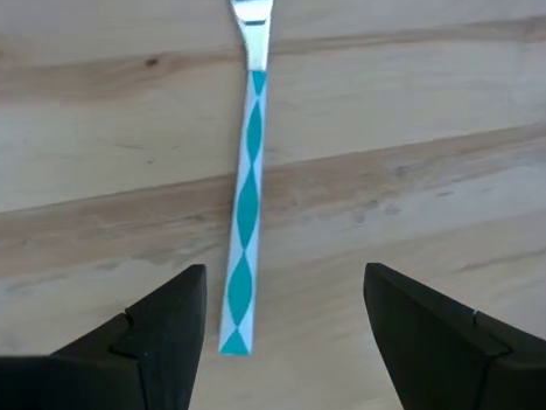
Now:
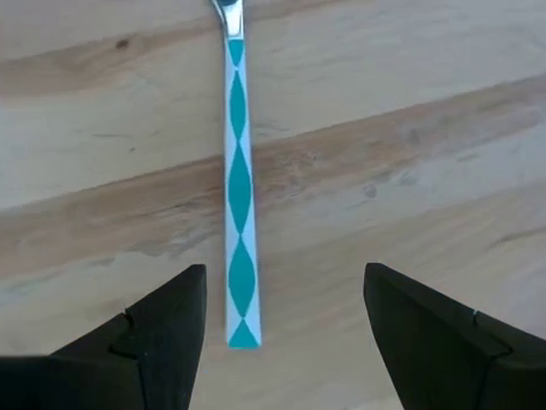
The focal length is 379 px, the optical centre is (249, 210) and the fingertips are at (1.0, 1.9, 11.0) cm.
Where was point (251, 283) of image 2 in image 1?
[248, 293]
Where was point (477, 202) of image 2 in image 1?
[449, 233]
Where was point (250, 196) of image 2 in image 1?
[256, 213]
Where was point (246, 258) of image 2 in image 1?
[246, 270]
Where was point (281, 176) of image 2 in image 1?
[283, 198]
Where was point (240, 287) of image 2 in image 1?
[238, 298]
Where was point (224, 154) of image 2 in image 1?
[237, 173]
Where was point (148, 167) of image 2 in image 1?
[163, 180]
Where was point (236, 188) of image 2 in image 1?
[244, 205]
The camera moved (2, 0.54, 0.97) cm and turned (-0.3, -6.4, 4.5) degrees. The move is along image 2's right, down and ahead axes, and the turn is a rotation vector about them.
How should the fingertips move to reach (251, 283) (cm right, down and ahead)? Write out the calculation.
Match in image 1: (248, 293)
Lens distortion: small
With the camera's turn undone = (248, 293) rotated by (0.3, 6.4, -4.5) degrees = (297, 290)
Disparity in x = 297 − 251 = 46 px
Pixels from centre = 297 − 249 = 48 px
Depth = (focal length × move right − pixels from centre × move ahead) / disparity = (379 × 2 − 48 × 0.97) / 46 = (758 − 46.56) / 46 = 711.44 / 46 = 15.5 cm
Right of the camera = (x − centre x) × depth / focal length = (251 − 249) × 15.5 / 379 = 0.1 cm
Down from the camera = (y − centre y) × depth / focal length = (283 − 210) × 15.5 / 379 = 3.0 cm
From the fingertips = (right, down, depth) − fingertips = (0.1, 3.0, 15.5) − (1.0, 1.9, 11.0) = (-0.9, 1.1, 4.5) cm
Would closing now pinch that exact spot? no
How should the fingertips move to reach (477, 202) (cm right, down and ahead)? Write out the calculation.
Match in image 1: (449, 233)
Lens distortion: small
With the camera's turn undone = (449, 233) rotated by (0.3, 6.4, -4.5) degrees = (508, 214)
Disparity in x = 508 − 477 = 31 px
Pixels from centre = 508 − 249 = 259 px
Depth = (focal length × move right − pixels from centre × move ahead) / disparity = (379 × 2 − 259 × 0.97) / 31 = (758 − 251.23) / 31 = 506.77 / 31 = 16.3 cm
Right of the camera = (x − centre x) × depth / focal length = (477 − 249) × 16.3 / 379 = 9.8 cm
Down from the camera = (y − centre y) × depth / focal length = (202 − 210) × 16.3 / 379 = -0.3 cm
From the fingertips = (right, down, depth) − fingertips = (9.8, -0.3, 16.3) − (1.0, 1.9, 11.0) = (8.8, -2.2, 5.3) cm
Would closing now pinch that exact spot? no
